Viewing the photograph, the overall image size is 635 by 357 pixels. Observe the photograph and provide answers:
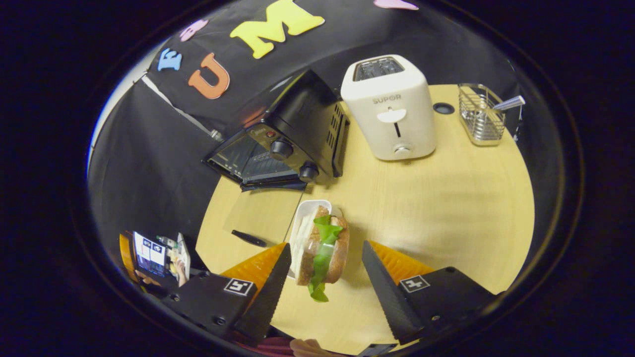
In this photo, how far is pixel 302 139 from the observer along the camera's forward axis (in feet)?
0.811

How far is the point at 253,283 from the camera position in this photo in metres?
0.065

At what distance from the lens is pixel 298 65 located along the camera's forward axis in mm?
459

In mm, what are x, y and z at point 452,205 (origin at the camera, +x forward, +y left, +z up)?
(196, -226, -44)

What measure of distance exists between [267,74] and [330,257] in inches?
29.14

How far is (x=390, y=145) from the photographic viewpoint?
25.4 cm

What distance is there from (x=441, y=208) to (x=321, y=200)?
0.703ft

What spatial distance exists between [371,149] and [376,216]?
0.144 m

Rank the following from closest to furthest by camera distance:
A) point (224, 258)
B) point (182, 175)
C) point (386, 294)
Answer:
1. point (386, 294)
2. point (224, 258)
3. point (182, 175)

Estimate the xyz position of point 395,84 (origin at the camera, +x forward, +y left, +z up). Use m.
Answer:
(0.154, -0.100, 0.147)

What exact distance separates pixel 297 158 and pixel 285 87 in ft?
0.494

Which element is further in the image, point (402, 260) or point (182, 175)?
point (182, 175)

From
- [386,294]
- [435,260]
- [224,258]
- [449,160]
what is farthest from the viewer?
[224,258]

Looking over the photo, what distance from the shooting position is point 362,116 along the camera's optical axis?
0.215 m

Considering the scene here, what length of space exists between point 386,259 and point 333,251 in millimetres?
59

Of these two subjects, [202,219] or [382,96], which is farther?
[202,219]

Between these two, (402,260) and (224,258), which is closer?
(402,260)

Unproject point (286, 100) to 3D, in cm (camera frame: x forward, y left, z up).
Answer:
(21.9, 5.2, 14.6)

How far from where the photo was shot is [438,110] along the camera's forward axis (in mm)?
299

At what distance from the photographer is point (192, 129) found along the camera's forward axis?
0.674 metres

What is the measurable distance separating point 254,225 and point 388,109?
0.470 meters

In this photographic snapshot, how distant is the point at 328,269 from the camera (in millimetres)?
139

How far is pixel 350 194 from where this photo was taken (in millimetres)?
317
